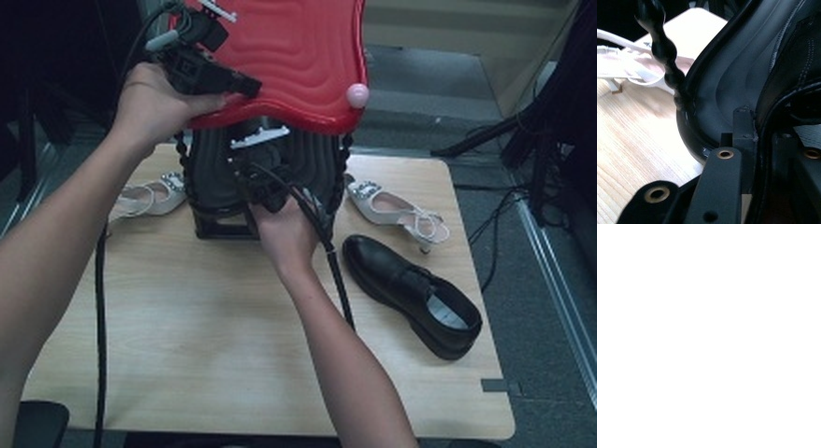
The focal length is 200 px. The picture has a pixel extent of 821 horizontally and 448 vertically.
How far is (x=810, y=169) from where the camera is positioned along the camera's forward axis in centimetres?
6.0

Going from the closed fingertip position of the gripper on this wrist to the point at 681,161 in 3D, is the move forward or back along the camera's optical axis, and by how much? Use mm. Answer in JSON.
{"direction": "forward", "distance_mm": 176}

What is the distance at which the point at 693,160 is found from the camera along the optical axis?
284mm

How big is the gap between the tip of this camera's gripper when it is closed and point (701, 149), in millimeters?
78

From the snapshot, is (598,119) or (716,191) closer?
(716,191)

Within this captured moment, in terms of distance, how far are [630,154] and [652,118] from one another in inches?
2.40

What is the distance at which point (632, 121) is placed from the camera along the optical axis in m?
0.330

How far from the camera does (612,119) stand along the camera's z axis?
336mm

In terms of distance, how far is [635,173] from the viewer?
11.23 inches

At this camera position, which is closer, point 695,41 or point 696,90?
point 696,90

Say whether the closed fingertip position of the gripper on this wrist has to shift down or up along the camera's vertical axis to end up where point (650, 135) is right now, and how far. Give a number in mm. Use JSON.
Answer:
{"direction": "down", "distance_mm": 28}

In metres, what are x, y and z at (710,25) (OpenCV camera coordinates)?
(0.004, -0.186, 0.440)

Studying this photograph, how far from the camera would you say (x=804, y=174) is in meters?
0.060

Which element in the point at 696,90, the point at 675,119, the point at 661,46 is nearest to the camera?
the point at 661,46

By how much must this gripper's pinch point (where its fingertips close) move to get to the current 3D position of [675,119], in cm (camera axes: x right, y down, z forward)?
(-7.7, 0.4, 21.3)

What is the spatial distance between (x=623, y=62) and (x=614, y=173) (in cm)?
15.4

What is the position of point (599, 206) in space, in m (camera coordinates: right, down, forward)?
(-0.131, 0.115, 0.269)

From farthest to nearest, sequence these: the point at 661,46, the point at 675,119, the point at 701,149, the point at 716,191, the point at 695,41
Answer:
the point at 695,41
the point at 675,119
the point at 701,149
the point at 661,46
the point at 716,191

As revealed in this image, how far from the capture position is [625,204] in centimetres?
26.6

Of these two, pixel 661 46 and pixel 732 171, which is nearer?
pixel 732 171

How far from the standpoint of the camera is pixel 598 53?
0.286 m

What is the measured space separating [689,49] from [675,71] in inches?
10.46

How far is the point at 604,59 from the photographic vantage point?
31.0 cm

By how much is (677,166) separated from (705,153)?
0.401 ft

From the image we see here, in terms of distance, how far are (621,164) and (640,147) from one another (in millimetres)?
31

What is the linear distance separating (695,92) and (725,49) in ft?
0.168

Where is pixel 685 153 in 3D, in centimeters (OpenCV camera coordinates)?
(-3.2, 5.8, 29.1)
